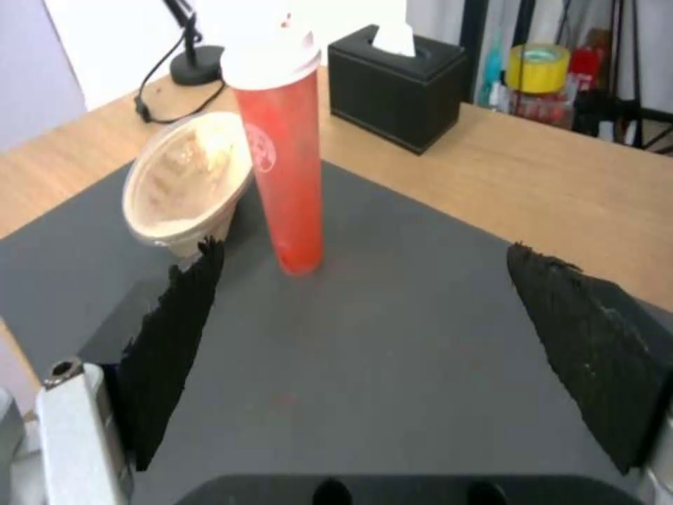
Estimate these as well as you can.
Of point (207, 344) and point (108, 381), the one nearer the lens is point (108, 381).
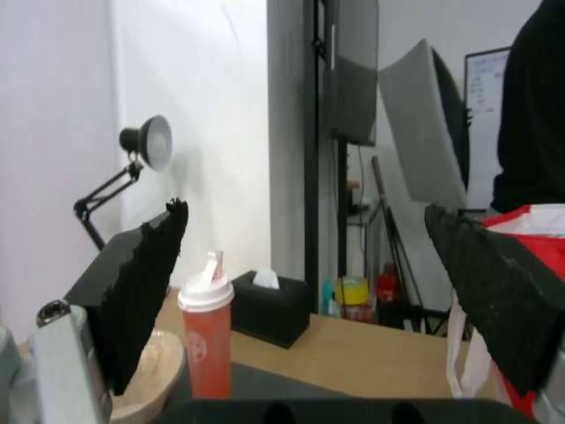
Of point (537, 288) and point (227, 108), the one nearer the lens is point (537, 288).
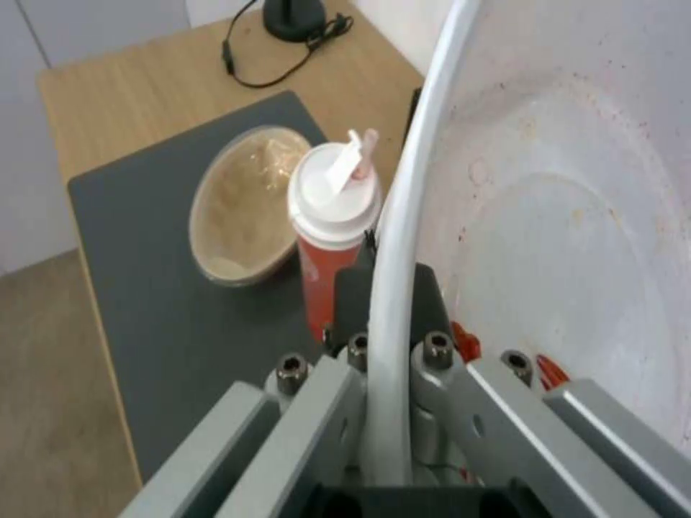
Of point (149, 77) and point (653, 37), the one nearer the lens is point (653, 37).
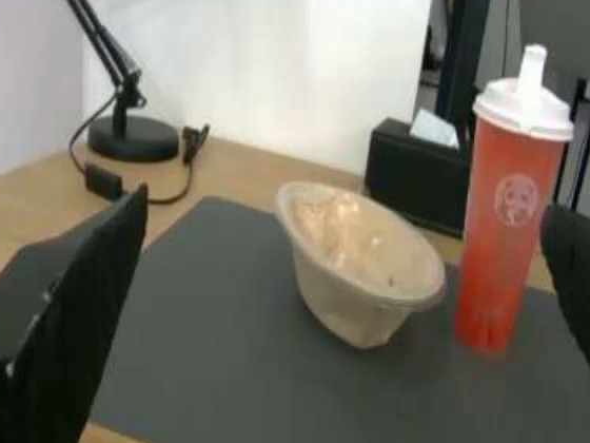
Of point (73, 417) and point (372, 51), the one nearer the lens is point (73, 417).
